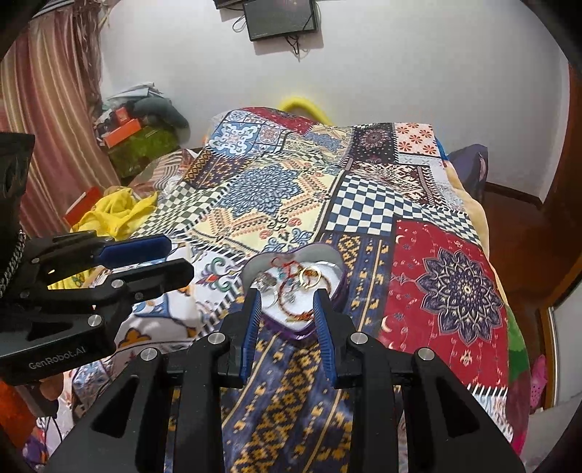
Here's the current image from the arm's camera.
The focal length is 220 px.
**Question:** From where this photo was taken, how far away is the patchwork bedspread at <276, 196> (mm)? Leave out the unit.
**Answer:** 322

**Question:** how far point <357, 80> from point <379, 195>
(in mm) Leave out the unit.
**Answer:** 1129

**Question:** At which pixel can you see a heart-shaped purple jewelry box, and how far away, in mm?
**Answer:** <329, 260>, 211 mm

